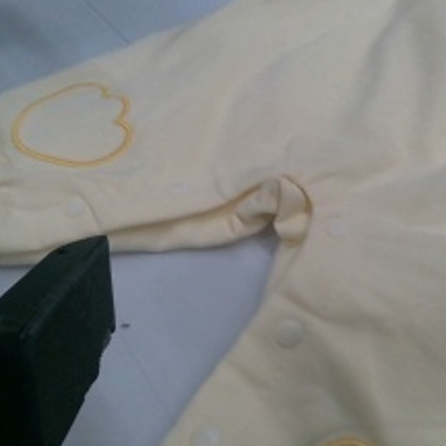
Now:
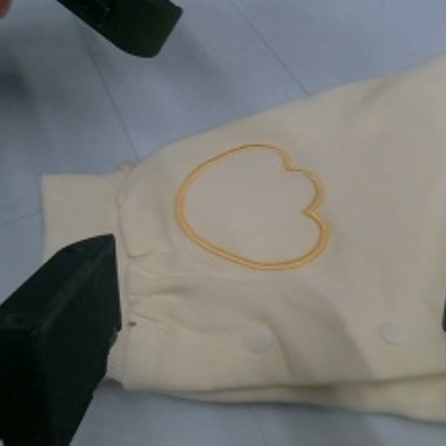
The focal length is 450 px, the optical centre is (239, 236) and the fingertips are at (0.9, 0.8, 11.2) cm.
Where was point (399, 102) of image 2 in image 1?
[195, 38]
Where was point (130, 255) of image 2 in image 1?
out of view
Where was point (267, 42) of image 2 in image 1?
[101, 13]
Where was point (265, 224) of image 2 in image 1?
[84, 134]
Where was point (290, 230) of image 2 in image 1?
[103, 136]
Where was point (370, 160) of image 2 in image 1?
[170, 80]
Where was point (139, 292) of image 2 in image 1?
out of view
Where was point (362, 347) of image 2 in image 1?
[153, 200]
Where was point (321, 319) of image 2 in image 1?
[122, 187]
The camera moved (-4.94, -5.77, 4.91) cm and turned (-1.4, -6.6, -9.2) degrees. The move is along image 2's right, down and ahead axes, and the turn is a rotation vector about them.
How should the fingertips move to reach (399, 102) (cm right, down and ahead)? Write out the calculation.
Same point in image 1: (195, 38)
Lens distortion: small
Without the rotation = (195, 38) rotated by (1.4, 6.6, 9.2) degrees = (280, 24)
Disparity in x = 280 - 399 = -119 px
Pixels from centre = 280 - 239 = 41 px
Depth = (focal length × move right - pixels from centre × move ahead) / disparity = (450 × (-4.94) - 41 × 4.91) / (-119) = (-2223 - 201.31) / (-119) = -2424.31 / (-119) = 20.4 cm
Right of the camera = (x - centre x) × depth / focal length = (399 - 239) × 20.4 / 450 = 7.3 cm
Down from the camera = (y - centre y) × depth / focal length = (102 - 236) × 20.4 / 450 = -6.1 cm
From the fingertips = (right, down, depth) - fingertips = (7.3, -6.1, 20.4) - (0.9, 0.8, 11.2) = (6.4, -6.9, 9.2) cm
Between the fingers? no
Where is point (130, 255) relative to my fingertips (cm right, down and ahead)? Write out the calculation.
Same point in image 1: out of view, so can't triangulate
Depth by eye ≈ 15.3 cm
Right of the camera = (x - centre x) × depth / focal length = (130 - 239) × 15.3 / 450 = -3.7 cm
Down from the camera = (y - centre y) × depth / focal length = (255 - 236) × 15.3 / 450 = 0.6 cm
From the fingertips = (right, down, depth) - fingertips = (-3.7, 0.6, 15.3) - (0.9, 0.8, 11.2) = (-4.6, -0.2, 4.1) cm
Between the fingers? no
